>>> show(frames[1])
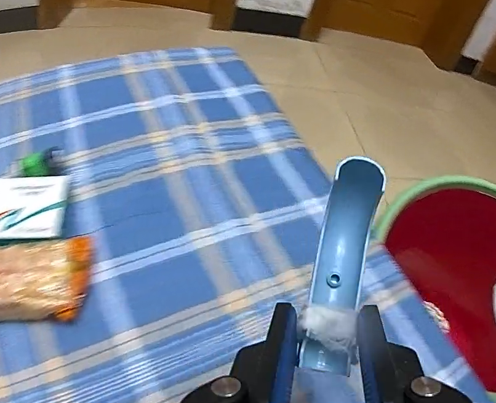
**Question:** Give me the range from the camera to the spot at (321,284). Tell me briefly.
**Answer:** Roughly 0.126 m from the viewpoint.

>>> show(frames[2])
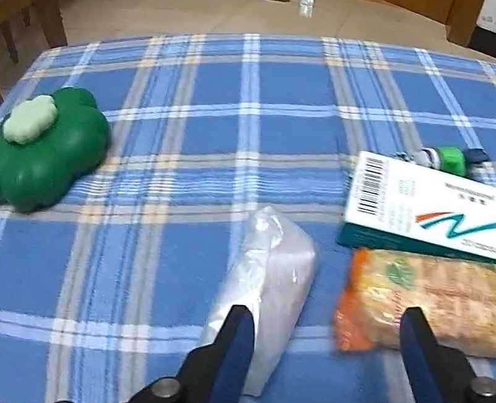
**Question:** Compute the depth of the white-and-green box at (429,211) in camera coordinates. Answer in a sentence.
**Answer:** It's about 0.166 m away.

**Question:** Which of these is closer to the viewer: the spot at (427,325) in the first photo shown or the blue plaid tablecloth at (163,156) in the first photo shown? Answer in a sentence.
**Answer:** That's the spot at (427,325) in the first photo shown.

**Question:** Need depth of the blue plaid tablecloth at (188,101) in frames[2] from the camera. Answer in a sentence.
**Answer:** I'd say 0.257 m.

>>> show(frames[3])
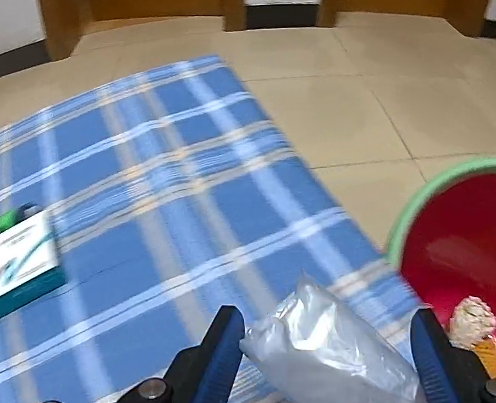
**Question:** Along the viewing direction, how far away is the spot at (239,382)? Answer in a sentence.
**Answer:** It's 0.174 m away.

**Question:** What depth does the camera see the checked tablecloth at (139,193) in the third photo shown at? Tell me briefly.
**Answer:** About 0.261 m from the camera.

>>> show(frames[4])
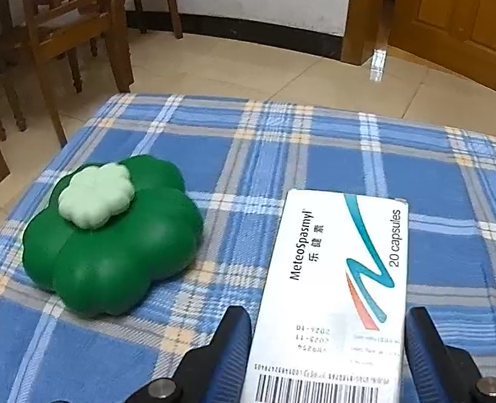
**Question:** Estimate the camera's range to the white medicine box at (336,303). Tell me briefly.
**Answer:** Maybe 0.119 m.

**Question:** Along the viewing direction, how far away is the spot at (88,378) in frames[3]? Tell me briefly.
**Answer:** About 0.178 m from the camera.

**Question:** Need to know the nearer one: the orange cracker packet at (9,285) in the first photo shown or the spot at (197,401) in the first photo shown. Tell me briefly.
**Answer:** The spot at (197,401) in the first photo shown.

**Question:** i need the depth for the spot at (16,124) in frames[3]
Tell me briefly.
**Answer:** Estimated at 0.335 m.

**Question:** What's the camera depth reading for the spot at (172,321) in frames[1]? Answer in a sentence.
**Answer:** It's 0.200 m away.

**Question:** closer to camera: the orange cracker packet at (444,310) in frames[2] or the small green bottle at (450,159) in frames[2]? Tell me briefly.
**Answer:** The orange cracker packet, I think.

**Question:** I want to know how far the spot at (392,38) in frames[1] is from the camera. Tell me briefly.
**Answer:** Close to 2.041 m.

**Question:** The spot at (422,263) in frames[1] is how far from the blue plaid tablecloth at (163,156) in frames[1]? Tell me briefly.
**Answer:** Close to 0.342 m.

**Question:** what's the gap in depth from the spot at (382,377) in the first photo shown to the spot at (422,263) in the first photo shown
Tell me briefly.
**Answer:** Around 0.360 m, I think.

